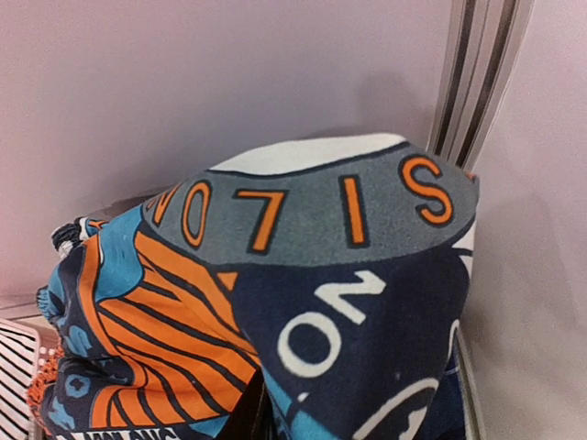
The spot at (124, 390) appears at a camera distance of 11.5 centimeters.
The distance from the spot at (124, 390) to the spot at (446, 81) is 24.9 centimeters.
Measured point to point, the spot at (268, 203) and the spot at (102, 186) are 17.2 centimeters apart.
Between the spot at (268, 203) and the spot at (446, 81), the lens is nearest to the spot at (268, 203).
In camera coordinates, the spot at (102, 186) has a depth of 19.5 centimeters.
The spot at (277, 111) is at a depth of 17.6 centimeters.
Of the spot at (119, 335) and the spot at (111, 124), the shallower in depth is the spot at (119, 335).
